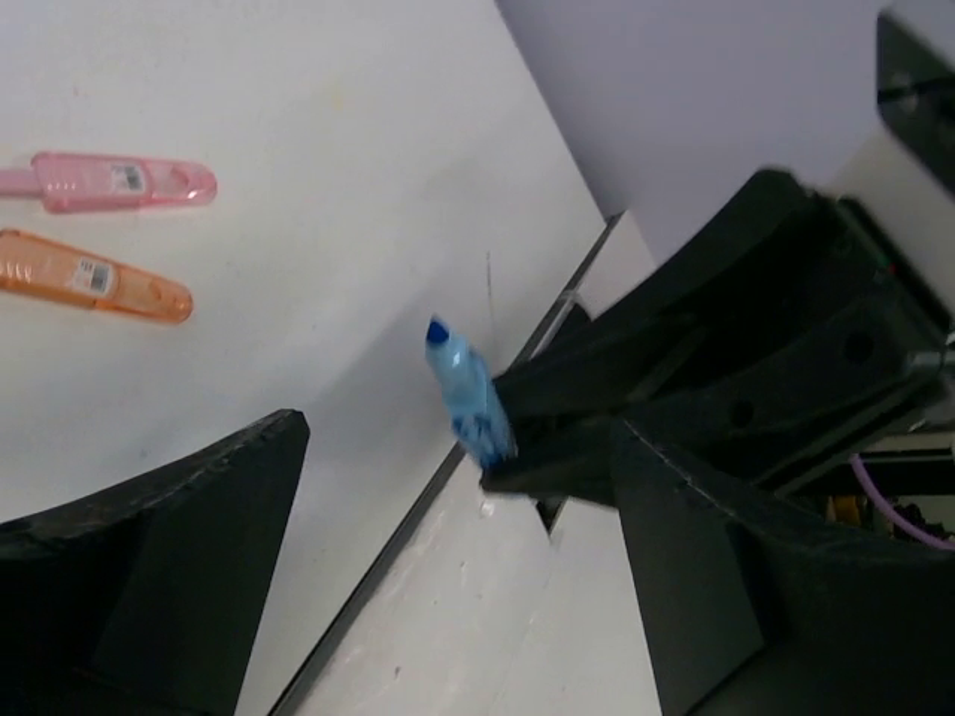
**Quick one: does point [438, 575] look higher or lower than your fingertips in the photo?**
Lower.

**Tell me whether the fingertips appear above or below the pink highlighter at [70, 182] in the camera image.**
Below.

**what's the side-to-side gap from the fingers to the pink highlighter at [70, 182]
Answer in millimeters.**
left by 185

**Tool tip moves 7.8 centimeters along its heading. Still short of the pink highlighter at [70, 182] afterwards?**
Yes.

